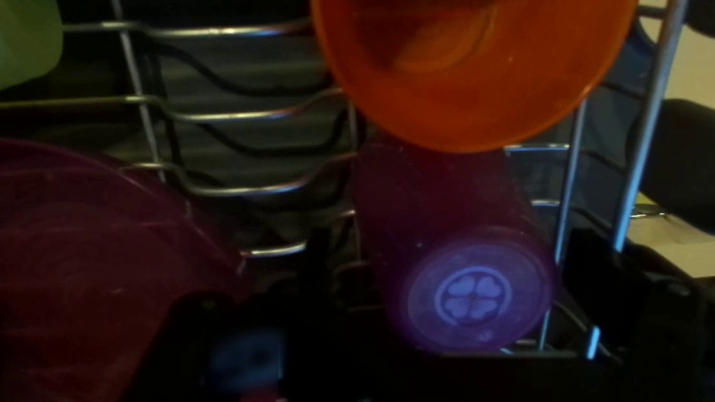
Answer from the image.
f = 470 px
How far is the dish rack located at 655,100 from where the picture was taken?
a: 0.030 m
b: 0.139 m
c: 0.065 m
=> b: 0.139 m
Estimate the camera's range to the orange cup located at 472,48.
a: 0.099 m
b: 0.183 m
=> b: 0.183 m
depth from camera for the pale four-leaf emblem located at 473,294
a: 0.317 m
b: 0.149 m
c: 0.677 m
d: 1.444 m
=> b: 0.149 m
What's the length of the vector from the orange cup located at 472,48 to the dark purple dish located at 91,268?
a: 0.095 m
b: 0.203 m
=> b: 0.203 m
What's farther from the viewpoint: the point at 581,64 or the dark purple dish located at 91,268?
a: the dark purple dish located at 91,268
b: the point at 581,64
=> a: the dark purple dish located at 91,268
